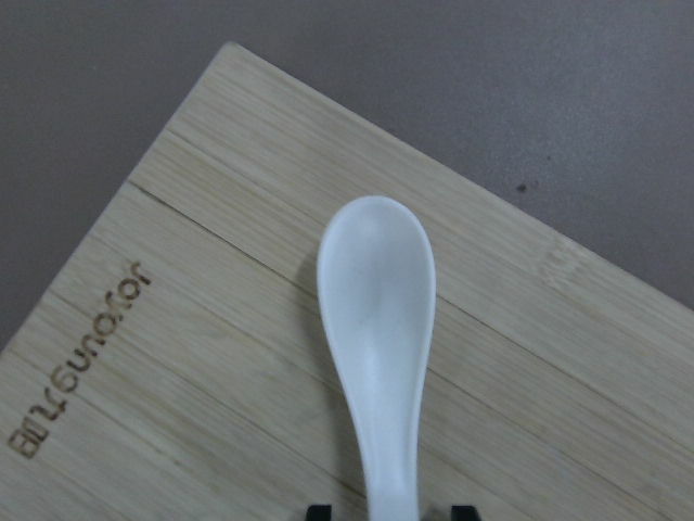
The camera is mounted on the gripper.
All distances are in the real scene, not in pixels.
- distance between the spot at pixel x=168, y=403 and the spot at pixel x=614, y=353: 5.8in
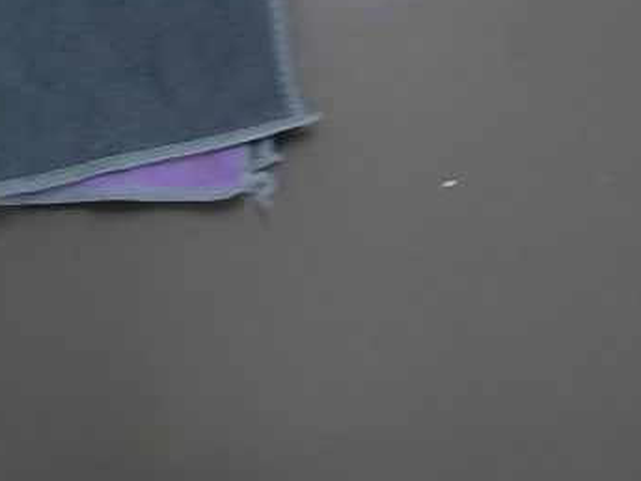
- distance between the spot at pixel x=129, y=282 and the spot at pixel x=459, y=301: 5.3in
